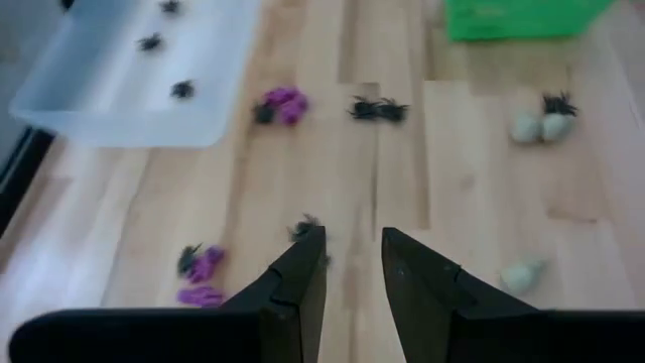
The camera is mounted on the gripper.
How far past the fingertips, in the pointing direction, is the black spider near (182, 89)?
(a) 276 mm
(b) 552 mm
a
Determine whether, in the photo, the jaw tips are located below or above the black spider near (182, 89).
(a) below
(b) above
a
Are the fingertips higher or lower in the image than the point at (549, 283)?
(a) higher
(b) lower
a
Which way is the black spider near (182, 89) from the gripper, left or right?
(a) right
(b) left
b
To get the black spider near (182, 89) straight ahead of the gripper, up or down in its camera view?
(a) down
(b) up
b
